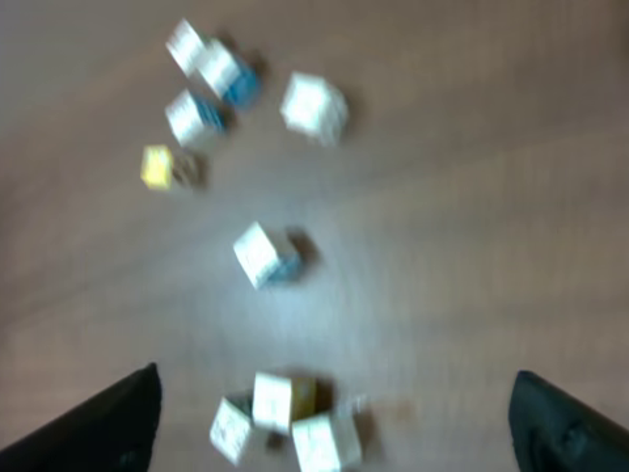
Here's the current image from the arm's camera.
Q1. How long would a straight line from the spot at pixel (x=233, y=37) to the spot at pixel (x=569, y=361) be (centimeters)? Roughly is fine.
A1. Looks like 36 cm.

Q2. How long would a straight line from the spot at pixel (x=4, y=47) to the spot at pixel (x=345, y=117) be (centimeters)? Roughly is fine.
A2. Looks like 38 cm.

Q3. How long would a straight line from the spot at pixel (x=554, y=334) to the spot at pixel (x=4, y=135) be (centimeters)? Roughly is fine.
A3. Looks like 69 cm.

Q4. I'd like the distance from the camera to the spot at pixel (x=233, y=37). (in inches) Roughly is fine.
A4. Estimated at 15 in.

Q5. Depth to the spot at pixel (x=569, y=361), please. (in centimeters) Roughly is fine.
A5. I'd estimate 22 cm.

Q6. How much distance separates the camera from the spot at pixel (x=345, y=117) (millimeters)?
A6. Close to 311 mm.

